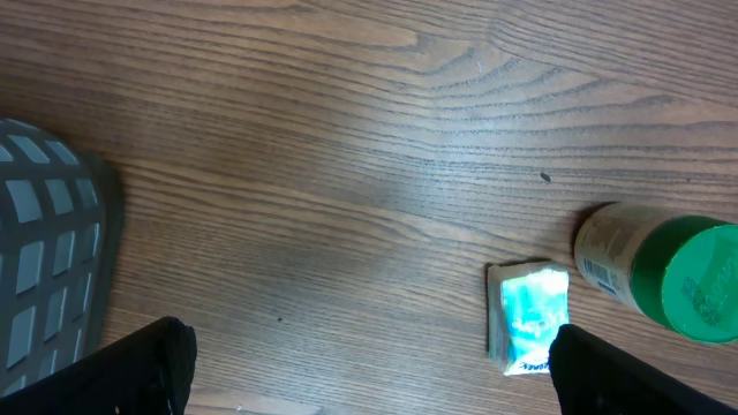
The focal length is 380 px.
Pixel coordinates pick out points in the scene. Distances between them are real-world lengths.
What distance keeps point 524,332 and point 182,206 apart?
0.250 metres

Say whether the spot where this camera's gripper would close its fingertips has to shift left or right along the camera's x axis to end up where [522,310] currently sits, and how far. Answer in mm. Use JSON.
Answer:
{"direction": "right", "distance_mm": 102}

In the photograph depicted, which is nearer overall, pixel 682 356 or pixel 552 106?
pixel 552 106

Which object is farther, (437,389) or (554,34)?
(437,389)

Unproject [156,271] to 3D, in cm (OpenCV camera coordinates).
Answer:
(-15.5, 4.5, 27.0)

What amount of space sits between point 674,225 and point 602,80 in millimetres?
114

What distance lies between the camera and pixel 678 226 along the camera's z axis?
201mm

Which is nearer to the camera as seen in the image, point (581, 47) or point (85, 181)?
point (85, 181)

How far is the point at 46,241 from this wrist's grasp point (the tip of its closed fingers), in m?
0.171

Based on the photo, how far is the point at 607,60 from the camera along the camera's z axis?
0.257 meters

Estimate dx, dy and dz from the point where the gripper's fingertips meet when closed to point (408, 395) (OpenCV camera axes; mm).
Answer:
(31, 112, 195)

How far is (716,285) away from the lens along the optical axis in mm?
194

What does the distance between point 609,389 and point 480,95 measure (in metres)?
0.218

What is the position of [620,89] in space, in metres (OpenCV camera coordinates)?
(0.175, -0.084, 0.260)

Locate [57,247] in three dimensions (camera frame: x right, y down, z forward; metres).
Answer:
(-0.154, 0.019, 0.182)

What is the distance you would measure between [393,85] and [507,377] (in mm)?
236

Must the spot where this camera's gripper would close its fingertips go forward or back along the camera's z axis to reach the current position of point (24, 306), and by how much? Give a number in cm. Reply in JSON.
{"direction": "forward", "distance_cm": 7.4}

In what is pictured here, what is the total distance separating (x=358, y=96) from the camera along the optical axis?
25.6 cm

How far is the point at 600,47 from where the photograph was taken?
256mm

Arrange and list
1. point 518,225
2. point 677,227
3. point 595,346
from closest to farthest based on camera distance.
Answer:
point 595,346
point 677,227
point 518,225

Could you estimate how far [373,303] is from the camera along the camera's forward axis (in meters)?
0.278

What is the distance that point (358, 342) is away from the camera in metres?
0.282

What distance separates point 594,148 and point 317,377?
26.5 cm

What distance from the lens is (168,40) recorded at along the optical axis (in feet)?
0.809

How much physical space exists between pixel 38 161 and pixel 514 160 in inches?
10.83

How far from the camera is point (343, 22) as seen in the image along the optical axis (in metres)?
0.248

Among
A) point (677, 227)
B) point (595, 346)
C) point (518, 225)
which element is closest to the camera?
point (595, 346)
